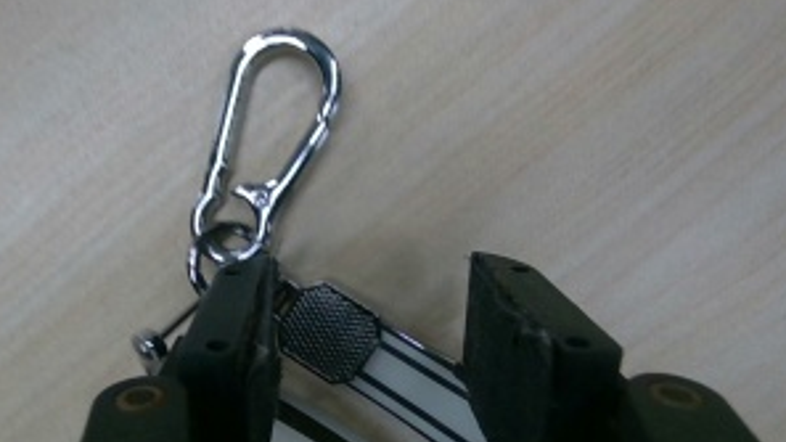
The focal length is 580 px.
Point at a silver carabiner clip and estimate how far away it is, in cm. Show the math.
Position in the image: (281, 41)
Edges: (212, 149), (299, 173)
Apparent size = √((299 - 212)² + (173 - 149)²) = 90 px
True size ≈ 1.7 cm
Depth = focal length · true size / apparent size = 580 · 1.7 / 90 = 11.0 cm
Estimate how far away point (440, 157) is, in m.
0.116
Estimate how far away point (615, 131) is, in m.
0.118
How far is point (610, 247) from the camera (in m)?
0.121
